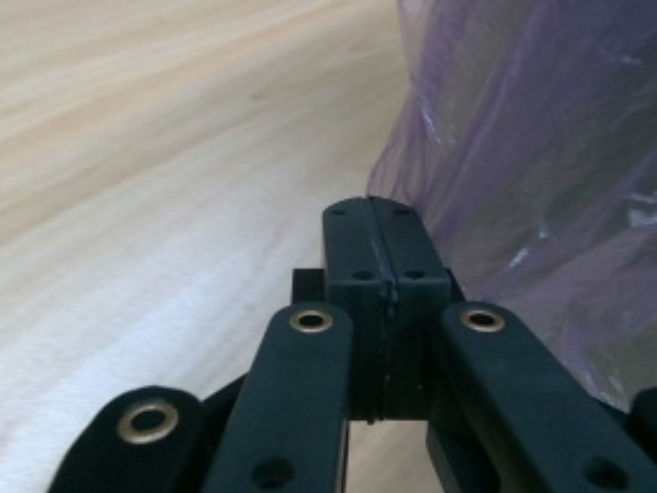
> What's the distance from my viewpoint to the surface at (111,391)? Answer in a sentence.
Its depth is about 15.0 centimetres.
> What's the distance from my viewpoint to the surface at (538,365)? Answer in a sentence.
Its depth is about 6.5 centimetres.
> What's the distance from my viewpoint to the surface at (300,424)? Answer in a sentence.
Its depth is about 5.7 centimetres.
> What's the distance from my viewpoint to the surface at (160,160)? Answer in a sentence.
Its depth is about 20.8 centimetres.
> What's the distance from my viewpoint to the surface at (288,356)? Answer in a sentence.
Its depth is about 6.8 centimetres.
